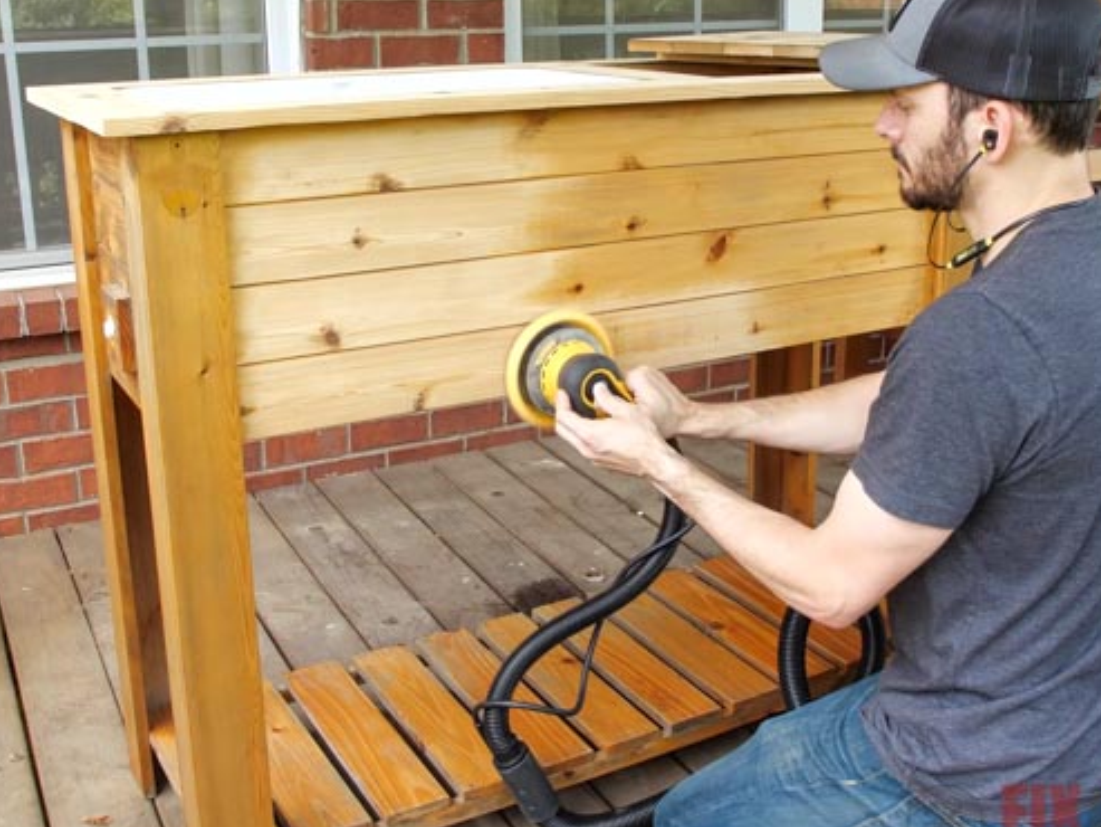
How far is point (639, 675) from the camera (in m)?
2.479
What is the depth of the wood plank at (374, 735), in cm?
226.4
